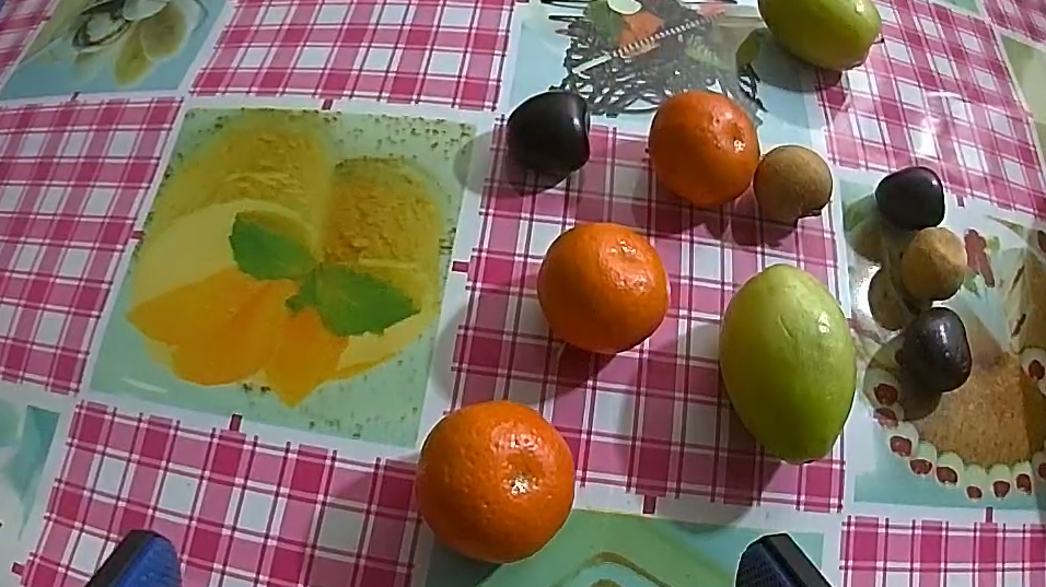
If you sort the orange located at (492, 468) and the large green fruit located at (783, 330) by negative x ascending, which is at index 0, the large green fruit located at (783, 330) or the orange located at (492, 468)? the large green fruit
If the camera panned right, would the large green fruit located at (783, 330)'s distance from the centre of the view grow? no
